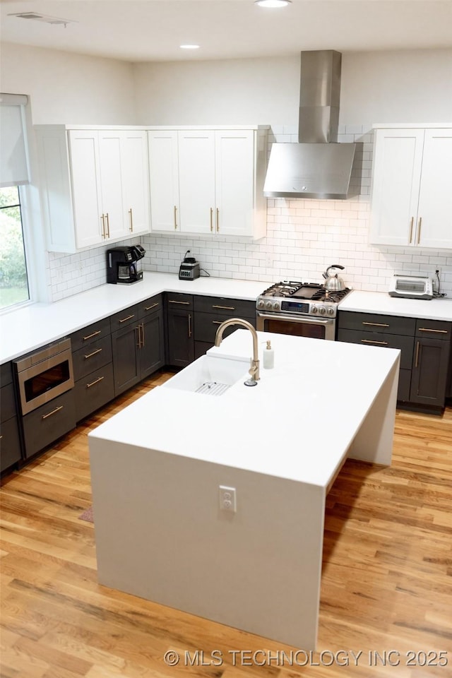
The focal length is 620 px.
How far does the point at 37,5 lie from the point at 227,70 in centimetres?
291

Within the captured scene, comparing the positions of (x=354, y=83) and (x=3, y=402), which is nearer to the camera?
(x=3, y=402)

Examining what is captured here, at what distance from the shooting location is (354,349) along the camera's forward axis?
4.35m

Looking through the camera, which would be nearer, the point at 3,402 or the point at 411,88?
the point at 3,402

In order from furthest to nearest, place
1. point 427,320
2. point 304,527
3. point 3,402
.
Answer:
point 427,320 → point 3,402 → point 304,527

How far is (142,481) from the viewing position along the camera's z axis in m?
3.05

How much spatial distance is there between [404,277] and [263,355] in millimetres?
2255

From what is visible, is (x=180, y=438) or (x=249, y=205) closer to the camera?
(x=180, y=438)

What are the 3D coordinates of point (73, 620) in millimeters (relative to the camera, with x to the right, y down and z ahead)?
(-768, 1419, 3139)

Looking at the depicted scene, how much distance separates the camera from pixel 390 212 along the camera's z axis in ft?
17.5

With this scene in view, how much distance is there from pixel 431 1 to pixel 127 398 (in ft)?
13.1

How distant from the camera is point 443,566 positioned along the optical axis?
11.6ft

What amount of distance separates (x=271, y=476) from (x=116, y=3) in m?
2.53

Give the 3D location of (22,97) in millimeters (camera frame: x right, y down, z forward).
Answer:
(-1593, -1898, 4883)

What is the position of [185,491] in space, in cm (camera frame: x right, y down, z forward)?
(-19, 73, 296)

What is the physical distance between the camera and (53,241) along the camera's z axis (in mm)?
5262

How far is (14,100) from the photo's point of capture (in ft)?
15.8

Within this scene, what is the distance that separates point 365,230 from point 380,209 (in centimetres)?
42

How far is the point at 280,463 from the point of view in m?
2.82

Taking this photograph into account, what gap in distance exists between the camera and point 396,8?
3.45 m

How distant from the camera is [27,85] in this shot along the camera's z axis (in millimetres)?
4887

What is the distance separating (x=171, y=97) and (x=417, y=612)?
5.04 m

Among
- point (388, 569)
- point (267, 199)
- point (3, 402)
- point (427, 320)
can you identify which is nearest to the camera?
point (388, 569)
